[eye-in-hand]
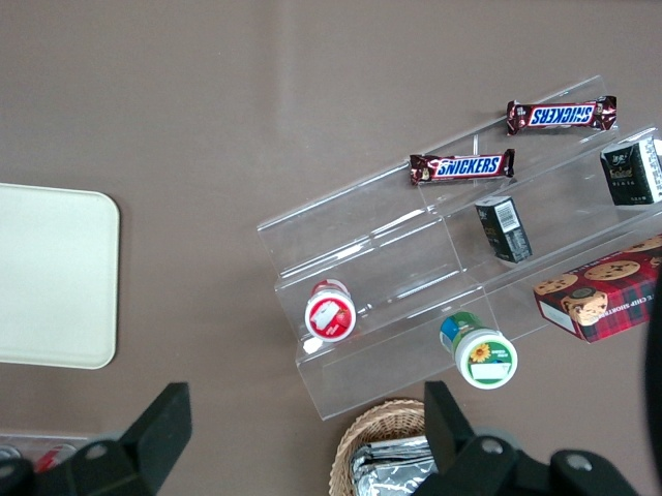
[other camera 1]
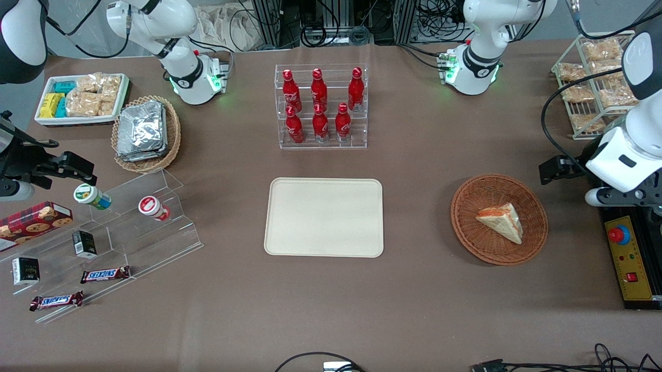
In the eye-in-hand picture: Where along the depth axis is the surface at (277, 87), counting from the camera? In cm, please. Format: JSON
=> {"value_cm": 56.0}
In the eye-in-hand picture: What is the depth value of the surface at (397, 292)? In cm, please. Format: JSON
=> {"value_cm": 59.2}
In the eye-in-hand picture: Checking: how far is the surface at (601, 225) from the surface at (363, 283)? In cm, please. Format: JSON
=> {"value_cm": 33.1}
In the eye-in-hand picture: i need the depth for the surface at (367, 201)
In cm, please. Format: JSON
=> {"value_cm": 57.4}
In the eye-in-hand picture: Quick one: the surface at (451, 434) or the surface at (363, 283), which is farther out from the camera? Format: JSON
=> {"value": "surface at (363, 283)"}
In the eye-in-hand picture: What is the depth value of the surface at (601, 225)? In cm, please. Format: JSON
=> {"value_cm": 55.6}
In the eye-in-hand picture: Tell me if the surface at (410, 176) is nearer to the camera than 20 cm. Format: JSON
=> {"value": false}
